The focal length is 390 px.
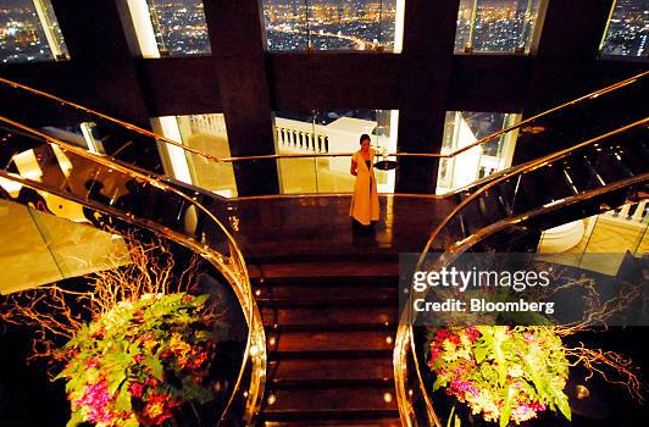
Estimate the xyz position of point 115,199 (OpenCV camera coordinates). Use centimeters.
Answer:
(-289, -20, 544)

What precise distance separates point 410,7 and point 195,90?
4.03 m

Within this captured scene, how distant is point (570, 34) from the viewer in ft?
19.3

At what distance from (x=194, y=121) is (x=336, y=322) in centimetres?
589

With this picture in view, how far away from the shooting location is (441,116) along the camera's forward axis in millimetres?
6796

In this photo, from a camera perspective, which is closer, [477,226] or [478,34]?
[477,226]

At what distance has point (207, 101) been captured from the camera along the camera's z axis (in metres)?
7.32

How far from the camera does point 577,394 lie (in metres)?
4.67

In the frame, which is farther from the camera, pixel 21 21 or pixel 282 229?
pixel 21 21

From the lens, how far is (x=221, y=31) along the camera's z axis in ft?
21.2

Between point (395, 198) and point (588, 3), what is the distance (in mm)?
4040

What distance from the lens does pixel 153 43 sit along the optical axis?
7172 millimetres

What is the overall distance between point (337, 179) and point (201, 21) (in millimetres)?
4170

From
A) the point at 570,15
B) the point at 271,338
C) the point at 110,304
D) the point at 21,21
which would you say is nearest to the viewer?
the point at 110,304

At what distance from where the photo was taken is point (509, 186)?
5.91 meters

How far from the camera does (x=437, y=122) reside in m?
6.84

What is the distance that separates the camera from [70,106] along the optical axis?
22.3ft

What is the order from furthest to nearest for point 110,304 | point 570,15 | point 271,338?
point 570,15, point 271,338, point 110,304

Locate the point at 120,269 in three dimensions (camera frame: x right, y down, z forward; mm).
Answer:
(-3333, 903, 6445)

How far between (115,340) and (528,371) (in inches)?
135

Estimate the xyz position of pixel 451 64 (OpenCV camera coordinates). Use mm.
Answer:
(2139, -2507, 6452)

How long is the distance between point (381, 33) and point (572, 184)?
3956 mm

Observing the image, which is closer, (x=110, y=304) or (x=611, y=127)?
(x=110, y=304)
